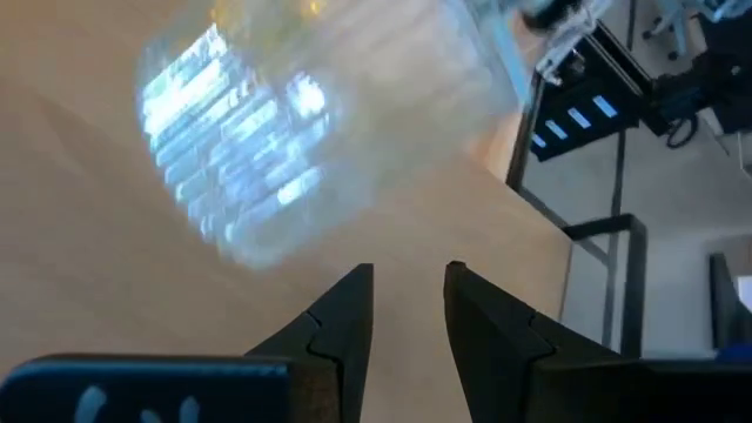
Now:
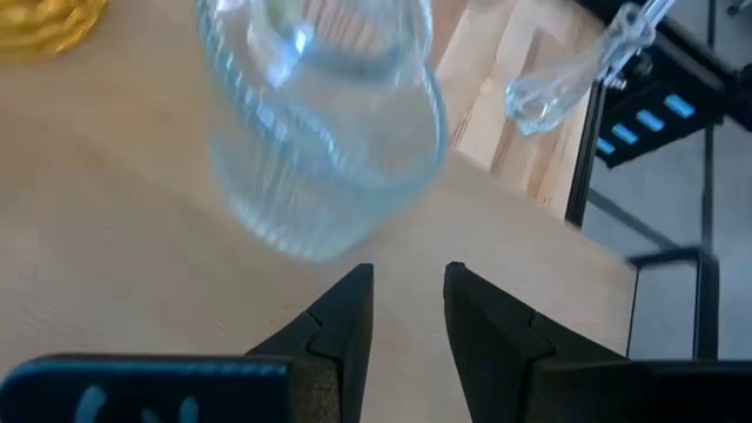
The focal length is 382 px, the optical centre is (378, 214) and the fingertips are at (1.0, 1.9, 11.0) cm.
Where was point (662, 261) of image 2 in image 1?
[596, 231]
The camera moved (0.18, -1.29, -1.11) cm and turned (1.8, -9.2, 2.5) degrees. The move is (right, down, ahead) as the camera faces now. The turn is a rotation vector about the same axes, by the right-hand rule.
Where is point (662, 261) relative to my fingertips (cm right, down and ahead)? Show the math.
Match in image 1: (596, 231)
Lens distortion: small, but the point shifts too little to triangulate reliably
Depth ~ 17.4 cm
Right of the camera ~ 13.1 cm
Down from the camera ~ 2.2 cm
From the fingertips = (right, down, depth) - fingertips = (13.1, 2.2, 17.4) - (1.0, 1.9, 11.0) = (12.1, 0.3, 6.4) cm
Is that point where the fingertips would close? no
